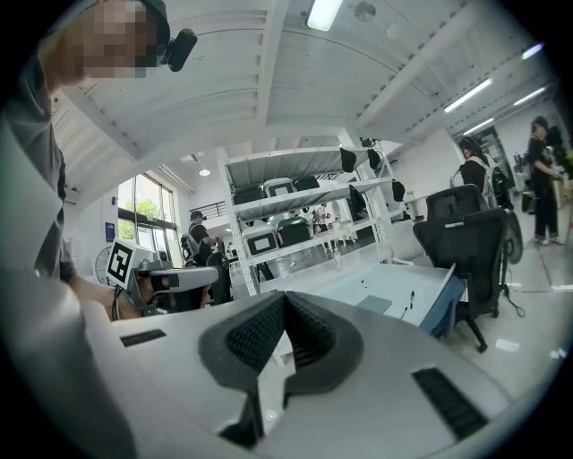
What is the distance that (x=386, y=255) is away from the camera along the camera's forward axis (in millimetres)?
1250

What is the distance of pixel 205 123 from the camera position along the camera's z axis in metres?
1.519

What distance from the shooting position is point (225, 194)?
998 millimetres

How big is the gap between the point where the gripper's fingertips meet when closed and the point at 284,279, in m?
1.457

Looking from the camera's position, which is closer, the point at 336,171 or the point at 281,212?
the point at 281,212

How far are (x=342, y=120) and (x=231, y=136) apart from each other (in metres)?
2.022

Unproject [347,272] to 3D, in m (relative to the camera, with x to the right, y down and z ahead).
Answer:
(0.553, 0.423, 1.139)

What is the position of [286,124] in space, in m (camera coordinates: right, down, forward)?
(-0.017, -1.584, 1.820)

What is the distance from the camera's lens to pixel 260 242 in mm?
1145

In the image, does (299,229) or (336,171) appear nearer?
(299,229)

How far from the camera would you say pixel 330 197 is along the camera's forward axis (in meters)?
1.702

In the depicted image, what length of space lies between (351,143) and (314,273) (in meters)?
2.205

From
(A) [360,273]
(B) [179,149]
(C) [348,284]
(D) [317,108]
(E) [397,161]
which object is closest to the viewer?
(C) [348,284]

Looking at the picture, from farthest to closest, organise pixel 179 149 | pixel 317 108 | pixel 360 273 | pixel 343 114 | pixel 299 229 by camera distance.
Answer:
1. pixel 343 114
2. pixel 317 108
3. pixel 179 149
4. pixel 299 229
5. pixel 360 273

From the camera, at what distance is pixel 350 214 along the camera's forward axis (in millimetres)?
4117

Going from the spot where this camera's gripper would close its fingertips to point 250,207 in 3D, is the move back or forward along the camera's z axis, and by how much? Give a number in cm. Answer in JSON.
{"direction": "forward", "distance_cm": 91.4}

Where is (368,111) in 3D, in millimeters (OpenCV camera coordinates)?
(1511, -2123, 1838)

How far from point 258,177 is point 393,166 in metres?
5.524

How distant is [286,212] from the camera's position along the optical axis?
172.3cm

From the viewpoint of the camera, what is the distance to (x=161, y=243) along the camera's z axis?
4.090 metres

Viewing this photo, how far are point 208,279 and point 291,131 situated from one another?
2307mm

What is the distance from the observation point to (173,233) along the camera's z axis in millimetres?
4865

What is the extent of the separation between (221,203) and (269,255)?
5.645 m

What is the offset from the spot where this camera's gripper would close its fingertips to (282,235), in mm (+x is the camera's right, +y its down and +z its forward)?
(-35, 31, 1084)

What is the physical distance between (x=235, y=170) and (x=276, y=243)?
0.809 meters

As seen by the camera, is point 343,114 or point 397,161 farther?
point 397,161

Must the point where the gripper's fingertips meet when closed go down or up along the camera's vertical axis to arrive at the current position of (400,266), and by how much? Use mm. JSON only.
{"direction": "down", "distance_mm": 254}
